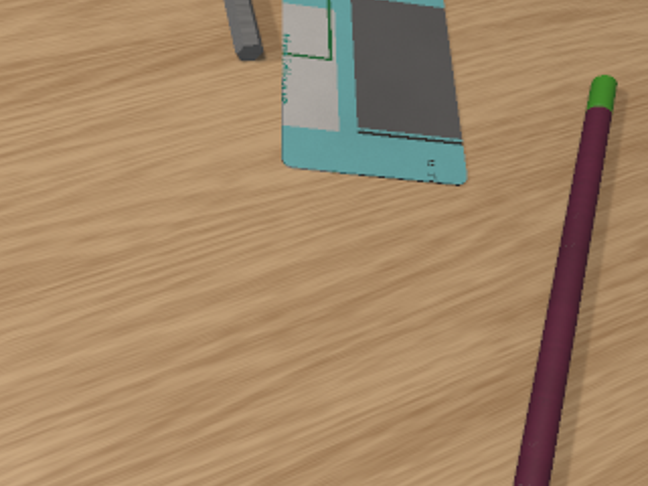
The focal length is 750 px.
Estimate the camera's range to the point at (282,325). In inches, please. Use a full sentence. The scene depth at the point at (282,325) is 7.2 inches.
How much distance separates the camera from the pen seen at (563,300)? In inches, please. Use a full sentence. From the lens, the pen seen at (563,300) is about 7.7 inches away.
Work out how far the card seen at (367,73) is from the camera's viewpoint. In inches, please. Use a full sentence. The z-distance from the camera to the card seen at (367,73) is 9.1 inches.
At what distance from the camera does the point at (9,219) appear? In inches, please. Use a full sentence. Measured from the camera, the point at (9,219) is 7.1 inches away.
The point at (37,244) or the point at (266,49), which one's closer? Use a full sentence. Between the point at (37,244) and the point at (266,49), the nearer to the camera turns out to be the point at (37,244).
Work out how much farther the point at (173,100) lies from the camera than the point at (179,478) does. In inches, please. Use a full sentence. The additional distance from the camera to the point at (173,100), beyond the point at (179,478), is 2.0 inches.
